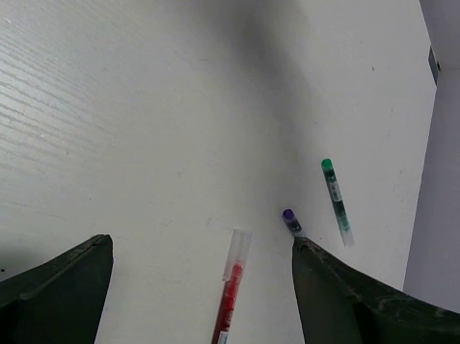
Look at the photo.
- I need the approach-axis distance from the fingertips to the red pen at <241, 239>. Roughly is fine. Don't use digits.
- ten centimetres
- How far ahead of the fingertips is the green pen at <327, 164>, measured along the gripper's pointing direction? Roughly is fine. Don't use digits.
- twenty-two centimetres
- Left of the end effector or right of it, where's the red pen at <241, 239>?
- right
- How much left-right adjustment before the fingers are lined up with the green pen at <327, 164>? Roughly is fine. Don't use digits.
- thirteen centimetres right
